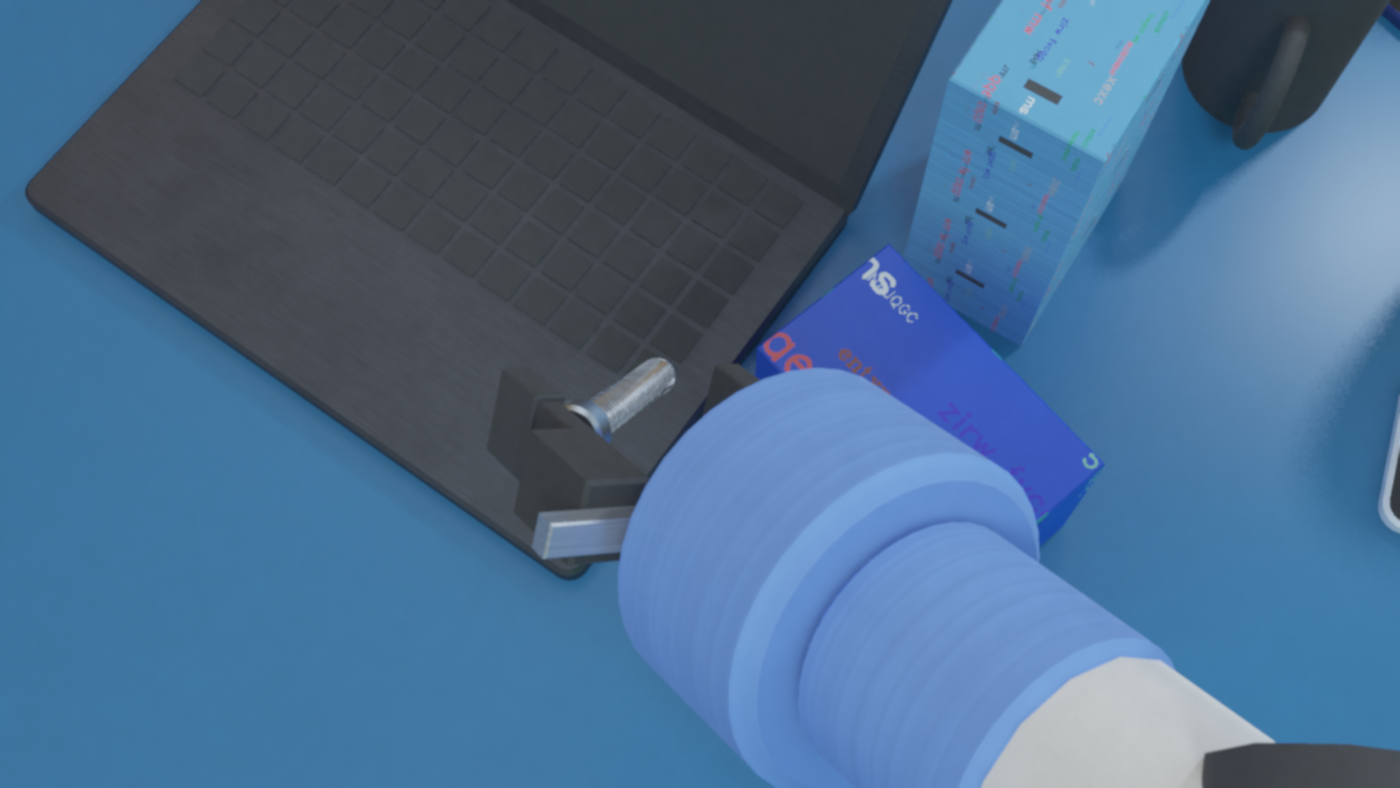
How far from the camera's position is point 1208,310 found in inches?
28.78

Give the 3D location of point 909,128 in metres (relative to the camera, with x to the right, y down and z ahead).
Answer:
(0.094, -0.119, 0.763)

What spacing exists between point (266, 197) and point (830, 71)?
24.8 centimetres

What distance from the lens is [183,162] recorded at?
74.4cm

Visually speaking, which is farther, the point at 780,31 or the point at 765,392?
the point at 780,31

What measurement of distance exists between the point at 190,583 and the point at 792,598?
0.430 meters

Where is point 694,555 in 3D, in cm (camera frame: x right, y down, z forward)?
(-0.1, 3.2, 34.0)

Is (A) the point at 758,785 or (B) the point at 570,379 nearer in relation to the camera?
(A) the point at 758,785

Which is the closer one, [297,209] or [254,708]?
[254,708]

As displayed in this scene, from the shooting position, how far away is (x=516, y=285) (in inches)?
28.42

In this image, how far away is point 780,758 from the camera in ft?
1.122

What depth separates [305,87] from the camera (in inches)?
29.78

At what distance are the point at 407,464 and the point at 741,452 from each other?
1.226ft

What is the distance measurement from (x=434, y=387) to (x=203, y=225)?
0.419 ft

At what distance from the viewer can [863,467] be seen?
1.087 ft

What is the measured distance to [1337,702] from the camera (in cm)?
67.1

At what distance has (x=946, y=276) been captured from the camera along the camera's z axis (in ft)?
2.328
